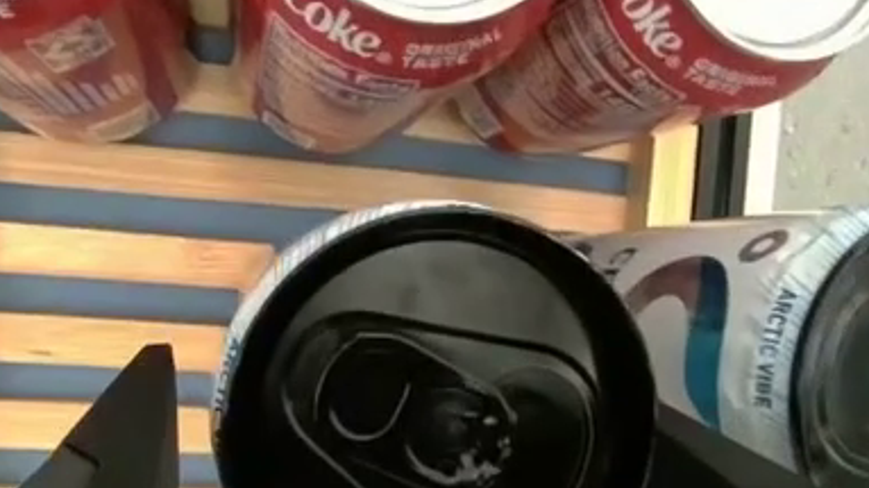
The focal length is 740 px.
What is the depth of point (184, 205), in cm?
22.3
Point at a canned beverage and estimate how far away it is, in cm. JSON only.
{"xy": [432, 452], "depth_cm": 8.1}
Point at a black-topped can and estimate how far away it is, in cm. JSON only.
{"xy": [865, 332], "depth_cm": 10.3}
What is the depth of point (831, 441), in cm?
10.3
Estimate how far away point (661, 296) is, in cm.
13.5
